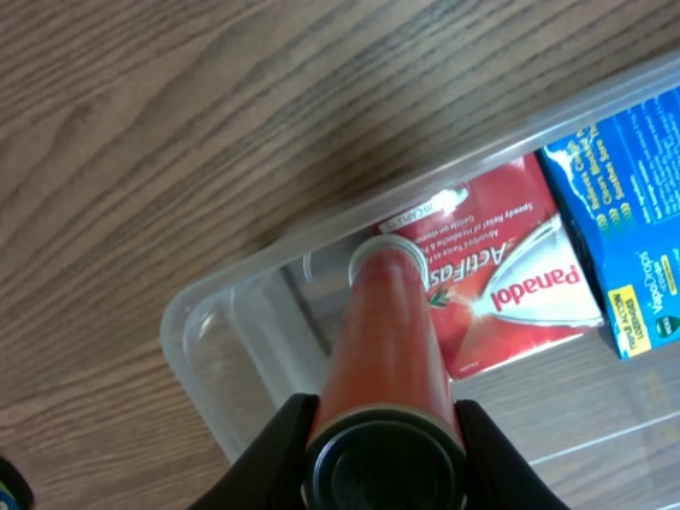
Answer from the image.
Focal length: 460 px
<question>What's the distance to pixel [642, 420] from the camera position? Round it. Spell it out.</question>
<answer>Twenty-four centimetres</answer>
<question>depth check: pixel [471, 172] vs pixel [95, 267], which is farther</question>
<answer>Pixel [95, 267]</answer>
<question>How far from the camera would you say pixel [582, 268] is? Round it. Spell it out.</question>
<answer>Eighteen centimetres</answer>
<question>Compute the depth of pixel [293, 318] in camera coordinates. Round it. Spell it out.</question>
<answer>Twenty-four centimetres</answer>
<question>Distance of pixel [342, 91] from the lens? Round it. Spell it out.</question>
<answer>Twenty-one centimetres</answer>
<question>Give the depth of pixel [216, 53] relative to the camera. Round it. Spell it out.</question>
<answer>Twenty-one centimetres</answer>
